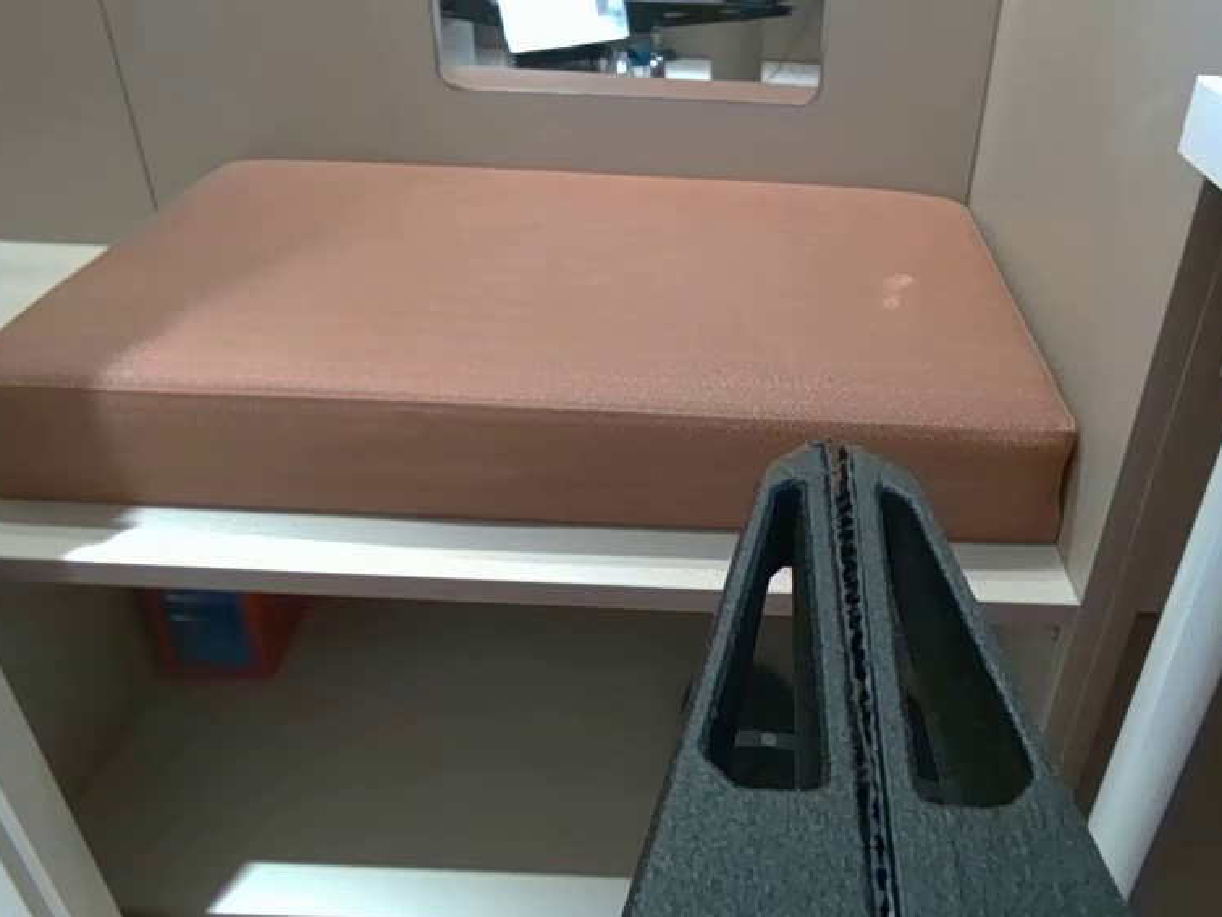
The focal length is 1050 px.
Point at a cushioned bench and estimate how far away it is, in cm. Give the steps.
Pixel: (534, 329)
Edge pixels: (8, 322), (1048, 371)
Apparent span = √((1048 − 8)² + (371 − 322)²) = 1041 px
Actual span ≈ 64.4 cm
Distance from the camera = focal length × actual span / apparent span = 1050 × 64.4 / 1041 = 65.0 cm
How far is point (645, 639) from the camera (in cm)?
104.4
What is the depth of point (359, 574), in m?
0.604
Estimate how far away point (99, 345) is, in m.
0.615
